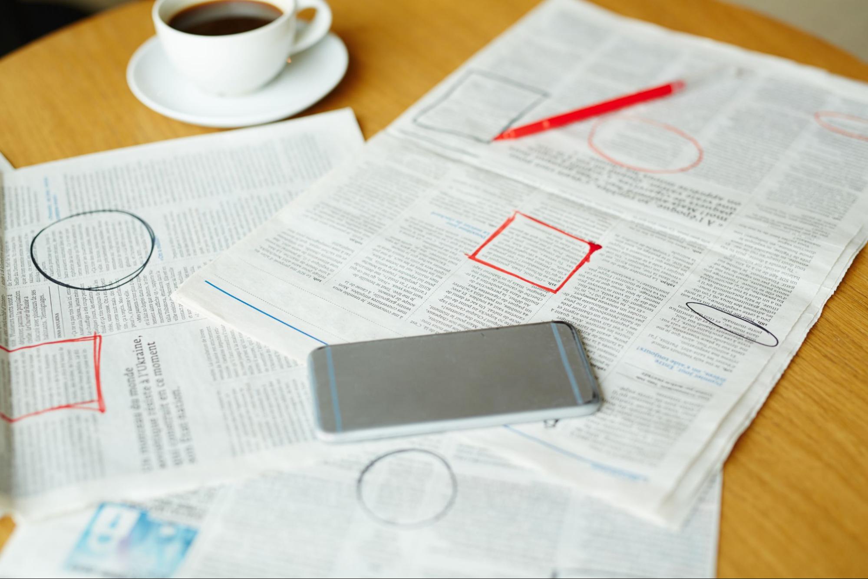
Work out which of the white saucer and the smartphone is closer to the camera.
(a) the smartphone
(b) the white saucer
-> (a) the smartphone
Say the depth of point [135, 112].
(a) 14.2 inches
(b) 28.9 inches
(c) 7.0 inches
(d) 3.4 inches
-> (b) 28.9 inches
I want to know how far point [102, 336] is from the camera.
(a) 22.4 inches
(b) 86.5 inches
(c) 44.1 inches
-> (a) 22.4 inches
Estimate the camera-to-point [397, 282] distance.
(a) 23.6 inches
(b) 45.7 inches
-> (a) 23.6 inches
